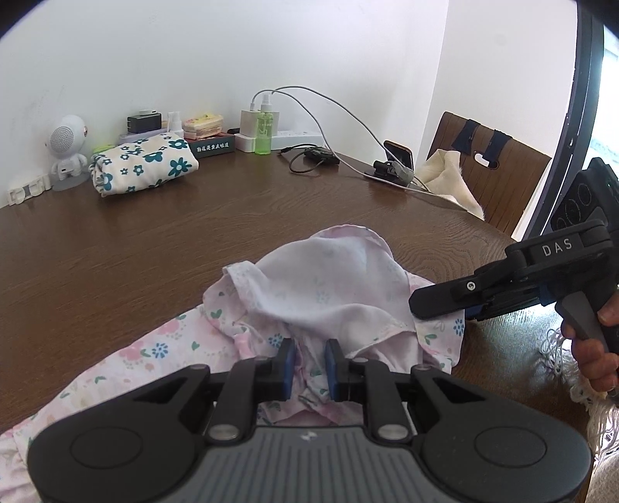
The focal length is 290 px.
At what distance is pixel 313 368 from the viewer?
0.147 metres

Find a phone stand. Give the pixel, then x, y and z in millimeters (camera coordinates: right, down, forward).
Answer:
(394, 165), at (155, -210, 483)

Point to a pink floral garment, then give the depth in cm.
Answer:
(329, 293), 17.0 cm

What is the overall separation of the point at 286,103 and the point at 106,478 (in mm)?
765

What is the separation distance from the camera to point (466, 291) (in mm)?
139

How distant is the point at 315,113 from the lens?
2.304 feet

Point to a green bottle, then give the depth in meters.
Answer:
[263,129], 0.501 meters

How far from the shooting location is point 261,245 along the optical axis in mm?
264

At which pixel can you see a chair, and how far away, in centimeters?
(487, 174), 70.8 centimeters

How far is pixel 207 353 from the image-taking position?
0.504 feet

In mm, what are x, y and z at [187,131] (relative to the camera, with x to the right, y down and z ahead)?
(-240, -291, 476)

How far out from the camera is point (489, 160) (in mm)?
693

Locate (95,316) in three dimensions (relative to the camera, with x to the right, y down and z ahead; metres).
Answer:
(-0.157, 0.027, 0.167)

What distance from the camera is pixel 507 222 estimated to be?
26.93 inches

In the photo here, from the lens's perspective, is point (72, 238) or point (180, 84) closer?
point (72, 238)

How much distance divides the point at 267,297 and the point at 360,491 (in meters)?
0.128

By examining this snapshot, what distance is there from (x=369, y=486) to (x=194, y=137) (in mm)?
578

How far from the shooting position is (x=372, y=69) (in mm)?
720

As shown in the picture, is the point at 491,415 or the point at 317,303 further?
the point at 317,303

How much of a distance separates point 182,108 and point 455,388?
0.635m

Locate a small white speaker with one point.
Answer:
(67,149)
